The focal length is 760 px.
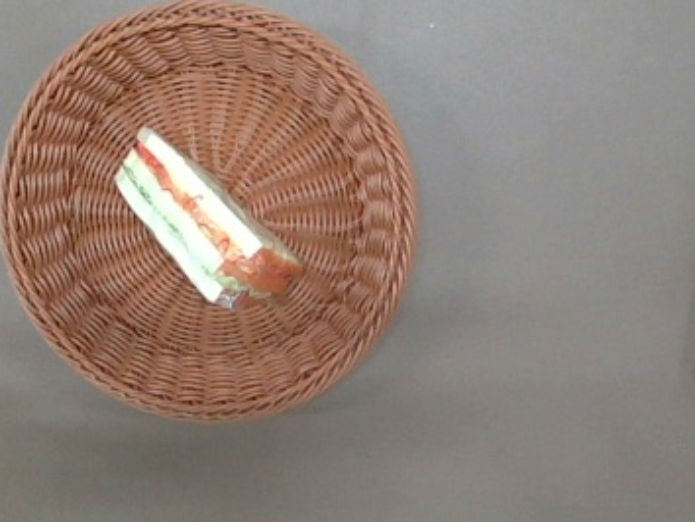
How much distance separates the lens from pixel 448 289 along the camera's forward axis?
0.609 m

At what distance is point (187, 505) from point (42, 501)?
12.4cm

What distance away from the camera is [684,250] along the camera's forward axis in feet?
2.010

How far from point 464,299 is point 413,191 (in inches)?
4.60

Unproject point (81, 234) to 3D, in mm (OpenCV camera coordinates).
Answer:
(-203, -20, 578)

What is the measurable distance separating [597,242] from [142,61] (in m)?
0.368

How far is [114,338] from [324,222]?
0.185 metres

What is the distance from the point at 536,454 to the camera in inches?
25.00

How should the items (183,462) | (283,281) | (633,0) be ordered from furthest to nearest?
(183,462) > (633,0) > (283,281)

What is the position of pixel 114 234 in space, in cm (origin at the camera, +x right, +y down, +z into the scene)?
(-17.7, -2.0, 57.8)

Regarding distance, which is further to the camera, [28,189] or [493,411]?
[493,411]

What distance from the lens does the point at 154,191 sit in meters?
0.516

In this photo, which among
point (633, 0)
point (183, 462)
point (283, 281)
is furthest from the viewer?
point (183, 462)

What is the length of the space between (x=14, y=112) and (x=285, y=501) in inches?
14.81

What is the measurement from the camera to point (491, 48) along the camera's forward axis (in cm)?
58.2

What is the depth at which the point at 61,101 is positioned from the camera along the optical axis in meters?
0.528

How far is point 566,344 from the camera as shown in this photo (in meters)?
0.621

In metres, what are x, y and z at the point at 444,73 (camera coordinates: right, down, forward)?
(0.071, -0.138, 0.583)

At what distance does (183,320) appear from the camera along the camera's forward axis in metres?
0.590

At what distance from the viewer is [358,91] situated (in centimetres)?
52.8

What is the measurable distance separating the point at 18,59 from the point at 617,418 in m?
0.549

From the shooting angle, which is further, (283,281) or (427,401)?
(427,401)

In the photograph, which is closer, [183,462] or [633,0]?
[633,0]
